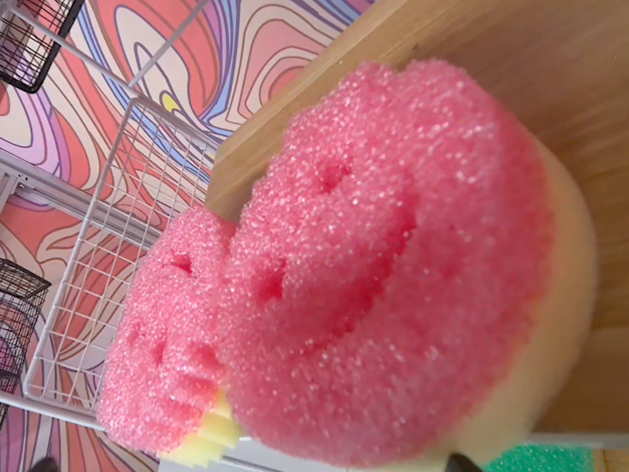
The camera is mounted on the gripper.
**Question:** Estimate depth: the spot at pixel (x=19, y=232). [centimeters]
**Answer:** 66.8

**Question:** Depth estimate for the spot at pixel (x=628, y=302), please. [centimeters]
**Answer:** 10.4

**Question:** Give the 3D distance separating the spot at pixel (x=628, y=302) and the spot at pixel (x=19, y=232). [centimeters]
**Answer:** 79.3

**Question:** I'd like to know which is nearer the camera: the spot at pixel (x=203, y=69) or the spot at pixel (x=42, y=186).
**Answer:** spot at pixel (x=203, y=69)

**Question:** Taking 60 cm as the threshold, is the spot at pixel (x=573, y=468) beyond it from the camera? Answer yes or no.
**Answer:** No

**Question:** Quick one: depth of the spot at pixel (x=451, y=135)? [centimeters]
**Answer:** 10.6

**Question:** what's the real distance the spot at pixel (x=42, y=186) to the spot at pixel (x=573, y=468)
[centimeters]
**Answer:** 77.0

